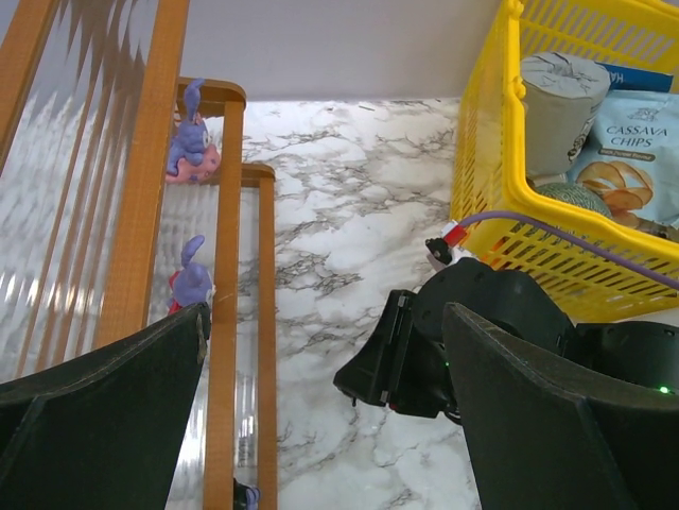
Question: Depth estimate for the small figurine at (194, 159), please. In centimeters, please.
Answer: 37 cm.

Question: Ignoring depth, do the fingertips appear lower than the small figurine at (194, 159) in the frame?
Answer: Yes.

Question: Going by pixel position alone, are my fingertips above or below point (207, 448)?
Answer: Above.

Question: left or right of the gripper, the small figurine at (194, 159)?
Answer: Left.

